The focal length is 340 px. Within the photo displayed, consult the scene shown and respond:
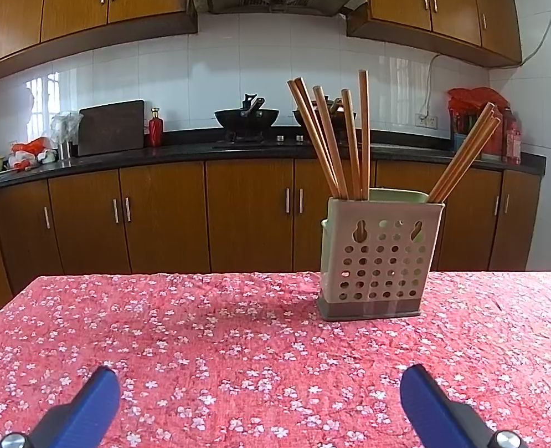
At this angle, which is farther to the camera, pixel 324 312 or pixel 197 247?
pixel 197 247

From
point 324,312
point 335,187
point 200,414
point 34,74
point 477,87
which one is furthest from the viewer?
point 477,87

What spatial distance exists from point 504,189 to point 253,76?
5.137 ft

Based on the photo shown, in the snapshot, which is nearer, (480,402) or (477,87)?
(480,402)

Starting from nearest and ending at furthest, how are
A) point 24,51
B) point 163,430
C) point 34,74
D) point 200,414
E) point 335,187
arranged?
point 163,430
point 200,414
point 335,187
point 24,51
point 34,74

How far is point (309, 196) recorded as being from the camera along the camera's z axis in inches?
59.67

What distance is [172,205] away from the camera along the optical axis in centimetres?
145.0

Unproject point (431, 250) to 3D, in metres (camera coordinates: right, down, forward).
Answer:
(0.184, 0.026, 0.371)

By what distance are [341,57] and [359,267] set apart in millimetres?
1913

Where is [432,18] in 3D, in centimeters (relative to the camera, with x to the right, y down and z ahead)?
(88.4, -120.6, 153.3)

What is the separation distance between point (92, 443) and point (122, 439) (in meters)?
0.173

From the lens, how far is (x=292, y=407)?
250 mm

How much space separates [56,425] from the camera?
0.064m

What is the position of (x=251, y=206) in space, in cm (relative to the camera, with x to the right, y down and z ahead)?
(-10.4, -7.8, 149.7)

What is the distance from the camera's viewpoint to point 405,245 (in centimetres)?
36.5

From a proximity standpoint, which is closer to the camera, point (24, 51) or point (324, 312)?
point (324, 312)

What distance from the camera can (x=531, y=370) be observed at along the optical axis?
0.881ft

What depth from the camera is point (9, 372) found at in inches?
9.88

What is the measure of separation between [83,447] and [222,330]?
0.300 meters

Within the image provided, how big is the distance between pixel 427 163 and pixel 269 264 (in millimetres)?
916

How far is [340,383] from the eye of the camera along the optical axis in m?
0.279

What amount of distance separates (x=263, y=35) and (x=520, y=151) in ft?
5.813

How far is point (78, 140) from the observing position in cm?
176.6
